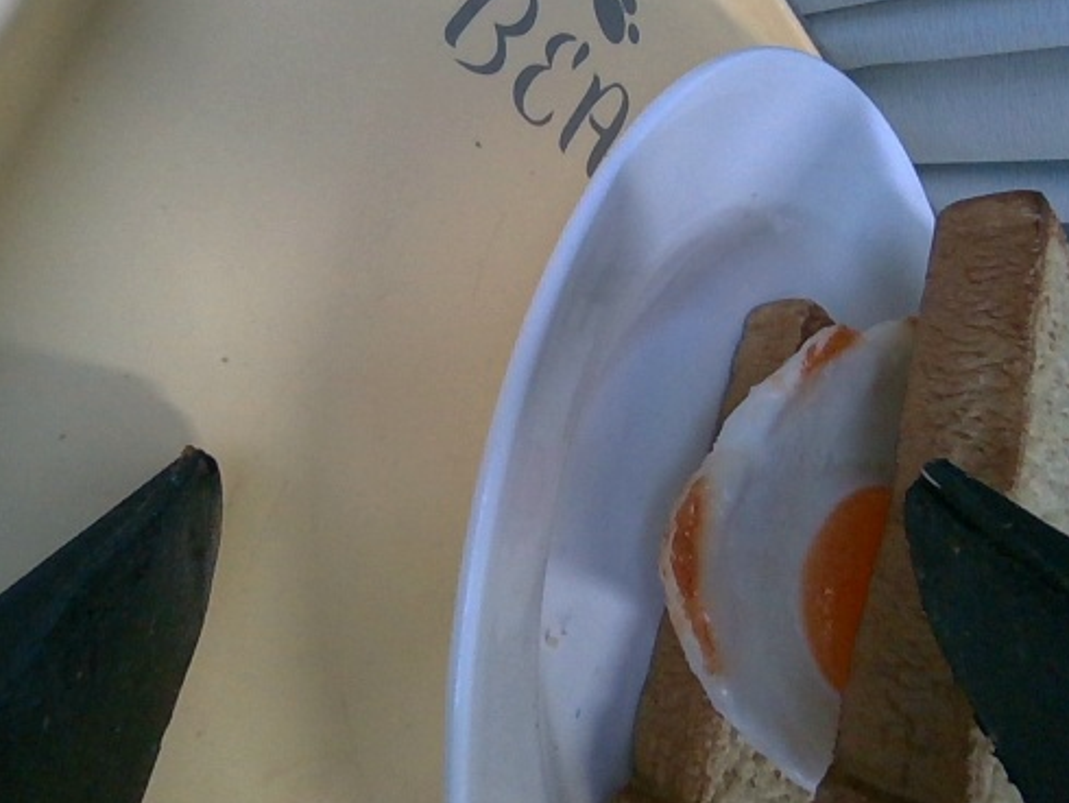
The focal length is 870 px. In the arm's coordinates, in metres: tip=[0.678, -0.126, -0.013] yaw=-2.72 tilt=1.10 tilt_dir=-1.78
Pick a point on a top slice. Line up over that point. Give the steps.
Top slice: pixel (995, 398)
Spot straight below the gripper: (327, 491)
Offset right in the picture ≈ 0.079 m
Offset up in the picture ≈ 0.018 m
Picture right, in the arm's axes = (cos(yaw), sin(yaw)) = (cos(-2.72), sin(-2.72)) = (-0.912, -0.409)
Picture up, in the arm's axes = (-sin(yaw), cos(yaw)) = (0.409, -0.912)
Move = offset right × picture right + offset up × picture up = 0.079 × (-0.912, -0.409) + 0.018 × (0.409, -0.912) = (-0.065, -0.049) m
Target = tip + move = (0.678, -0.126) + (-0.065, -0.049) = (0.613, -0.175) m
Length of the move = √((-0.065)² + (-0.049)²) = 0.081 m
Lined up before moving (within 0.02 m)? 0.081 ≥ 0.02, so no
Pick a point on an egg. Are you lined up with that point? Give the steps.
Egg: pixel (799, 574)
Spot straight below the gripper: (327, 491)
Offset right in the picture ≈ 0.068 m
Offset up in the picture ≈ -0.011 m
Picture right, in the arm's axes = (cos(yaw), sin(yaw)) = (cos(-2.72), sin(-2.72)) = (-0.912, -0.409)
Picture up, in the arm's axes = (-sin(yaw), cos(yaw)) = (0.409, -0.912)
Move = offset right × picture right + offset up × picture up = 0.068 × (-0.912, -0.409) + (-0.011) × (0.409, -0.912) = (-0.067, -0.018) m
Target = tip + move = (0.678, -0.126) + (-0.067, -0.018) = (0.611, -0.144) m
Length of the move = √((-0.067)² + (-0.018)²) = 0.069 m
Lined up (within 0.02 m)? 0.069 ≥ 0.02, so no
